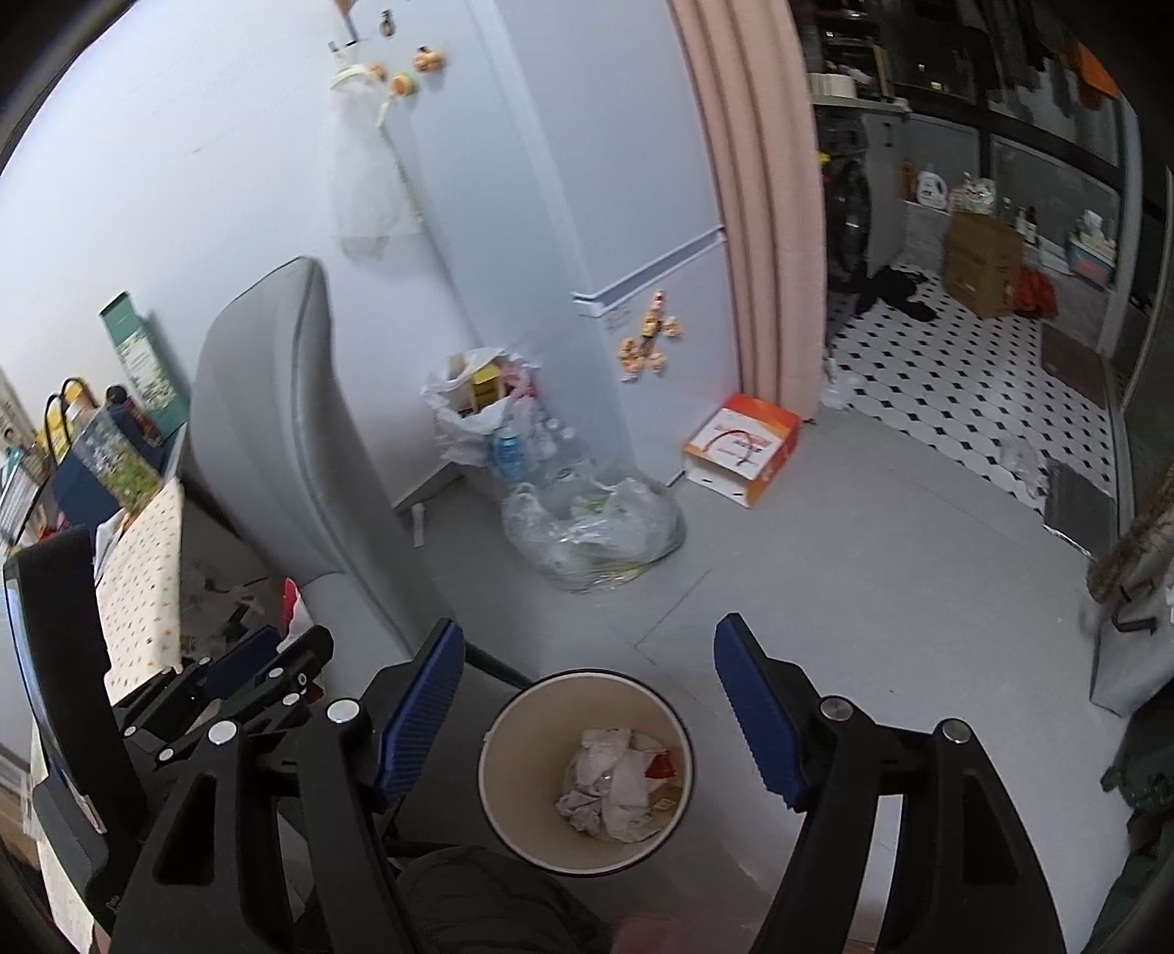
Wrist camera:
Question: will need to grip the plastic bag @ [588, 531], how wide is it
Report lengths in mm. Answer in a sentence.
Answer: From the image, the width of the plastic bag @ [588, 531] is estimated at 260 millimetres.

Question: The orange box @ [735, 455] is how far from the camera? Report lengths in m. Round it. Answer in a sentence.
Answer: The orange box @ [735, 455] sits 1.05 metres from the camera.

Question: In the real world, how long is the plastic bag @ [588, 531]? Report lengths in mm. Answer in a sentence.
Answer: The length of the plastic bag @ [588, 531] is about 367 millimetres.

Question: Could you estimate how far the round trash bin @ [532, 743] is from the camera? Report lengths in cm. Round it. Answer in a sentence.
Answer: The z-distance from the camera to the round trash bin @ [532, 743] is 53 centimetres.

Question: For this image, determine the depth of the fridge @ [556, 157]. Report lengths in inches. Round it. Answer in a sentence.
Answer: In this image, the depth of the fridge @ [556, 157] is roughly 21 inches.

